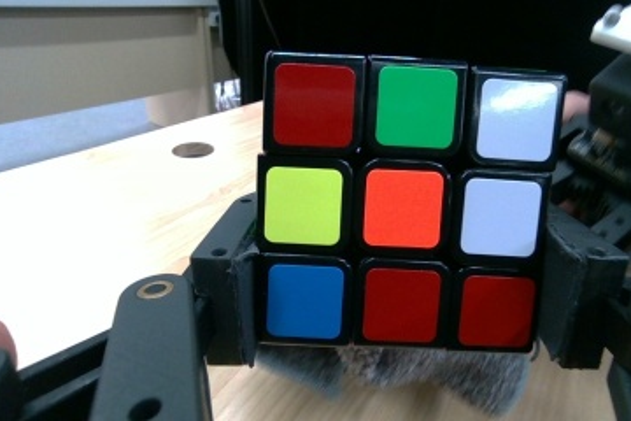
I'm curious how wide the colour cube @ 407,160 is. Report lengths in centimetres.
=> 6.2 centimetres
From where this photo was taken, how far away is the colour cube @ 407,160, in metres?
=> 0.081 metres
